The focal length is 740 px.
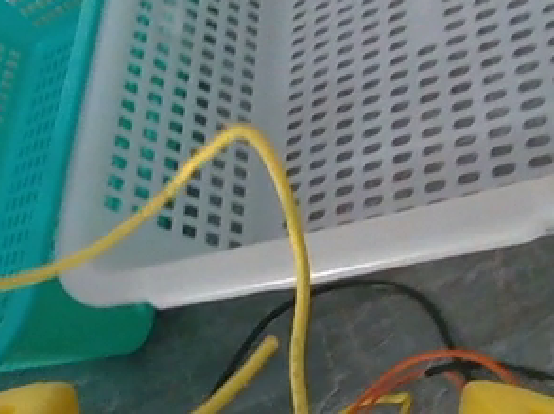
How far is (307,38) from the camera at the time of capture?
42.0 cm

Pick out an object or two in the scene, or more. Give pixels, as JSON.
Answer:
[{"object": "yellow cable", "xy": [297, 316]}]

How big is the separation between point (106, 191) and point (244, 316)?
99 millimetres

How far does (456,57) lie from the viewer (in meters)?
0.357

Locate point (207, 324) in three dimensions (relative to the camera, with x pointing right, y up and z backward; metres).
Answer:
(-0.037, -0.061, -0.394)

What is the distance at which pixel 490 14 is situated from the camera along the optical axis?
355 millimetres

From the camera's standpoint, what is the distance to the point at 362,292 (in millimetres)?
344

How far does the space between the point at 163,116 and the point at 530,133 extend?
0.172m

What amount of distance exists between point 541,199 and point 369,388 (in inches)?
6.05

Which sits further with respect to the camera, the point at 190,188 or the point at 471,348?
the point at 190,188

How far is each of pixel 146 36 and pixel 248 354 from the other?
6.60 inches

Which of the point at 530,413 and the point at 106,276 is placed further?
the point at 106,276

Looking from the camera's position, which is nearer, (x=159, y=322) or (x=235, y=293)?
(x=235, y=293)

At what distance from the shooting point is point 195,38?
39.4 cm

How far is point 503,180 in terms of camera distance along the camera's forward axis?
0.314 m

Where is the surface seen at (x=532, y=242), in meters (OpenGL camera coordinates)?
(0.104, -0.014, -0.305)

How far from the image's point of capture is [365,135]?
371 mm

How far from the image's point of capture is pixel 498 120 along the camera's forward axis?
327mm
